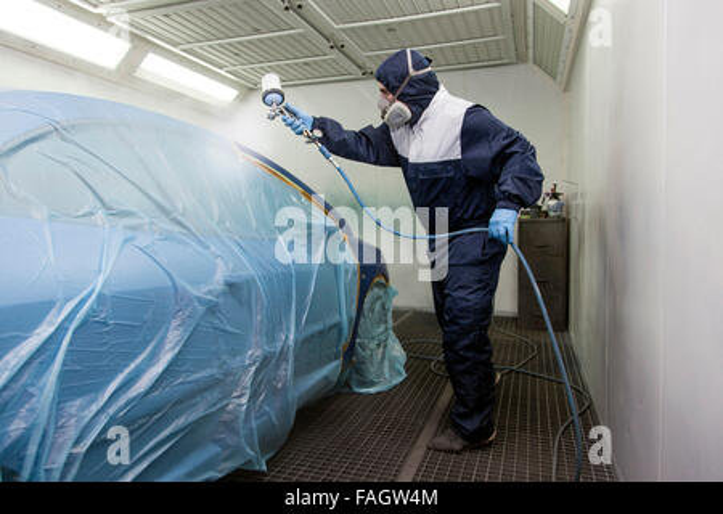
The paint spray gun at x=280, y=110 or the spot at pixel x=142, y=32, farther from camera? Tell me briefly. -> The spot at pixel x=142, y=32 is more distant.
i need the depth for the dark work boot at x=457, y=442
Tell me briefly. -> Roughly 8 ft from the viewpoint.
depth from camera for the blue air hose at x=463, y=232
Tell me briefly. -> Its depth is about 8 ft.
